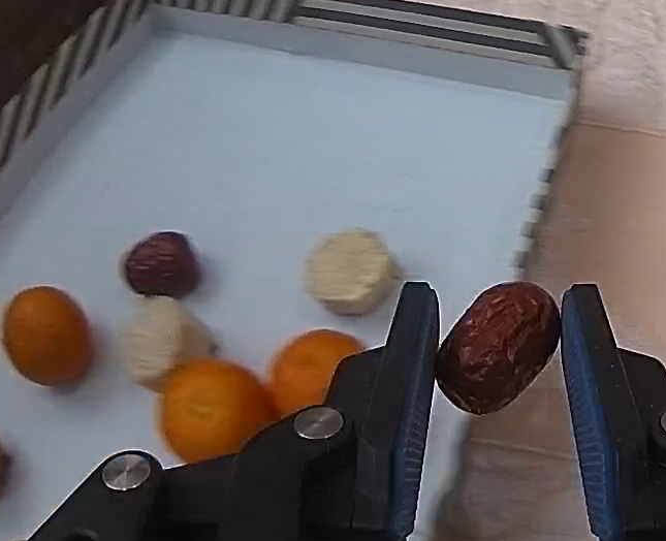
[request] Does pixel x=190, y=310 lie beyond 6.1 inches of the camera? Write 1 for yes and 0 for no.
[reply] 1
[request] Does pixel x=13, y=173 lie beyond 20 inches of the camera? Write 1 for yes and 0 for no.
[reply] 0
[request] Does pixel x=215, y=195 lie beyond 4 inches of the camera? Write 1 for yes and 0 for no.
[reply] 1
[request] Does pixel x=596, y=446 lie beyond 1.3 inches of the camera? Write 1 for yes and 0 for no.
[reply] 1
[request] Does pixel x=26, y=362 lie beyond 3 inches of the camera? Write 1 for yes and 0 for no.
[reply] 1
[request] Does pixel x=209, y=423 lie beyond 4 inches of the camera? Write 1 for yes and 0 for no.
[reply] 1
